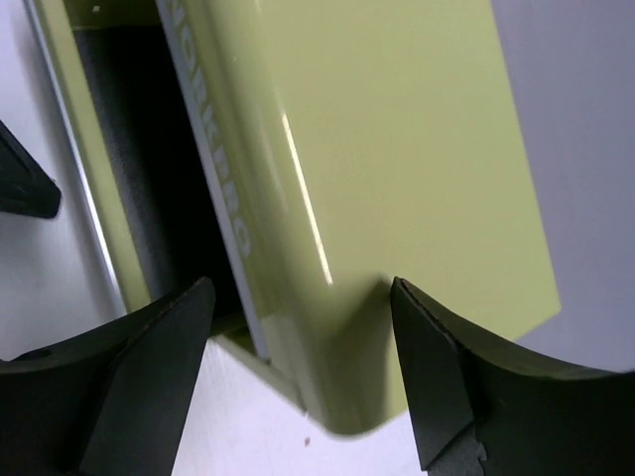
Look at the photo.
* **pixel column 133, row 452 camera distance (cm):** 9
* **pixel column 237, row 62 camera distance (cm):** 14
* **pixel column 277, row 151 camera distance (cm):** 14
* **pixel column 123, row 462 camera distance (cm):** 8
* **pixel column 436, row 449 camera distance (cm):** 9
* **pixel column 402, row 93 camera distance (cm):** 16
